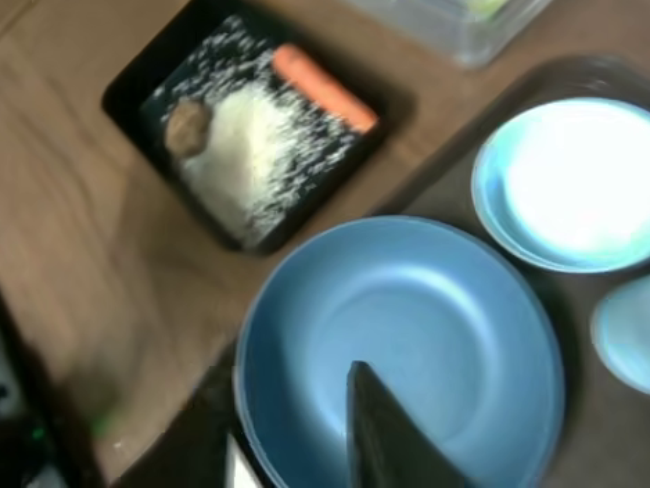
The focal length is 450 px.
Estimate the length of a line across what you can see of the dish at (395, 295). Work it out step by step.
True span ≈ 21.6 cm
Opposite edges: (237, 353), (557, 350)
Span in pixels = √((557 - 237)² + (353 - 350)²) = 320 px
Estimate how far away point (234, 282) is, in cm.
40.1
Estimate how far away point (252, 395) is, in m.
0.336
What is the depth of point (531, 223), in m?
0.329
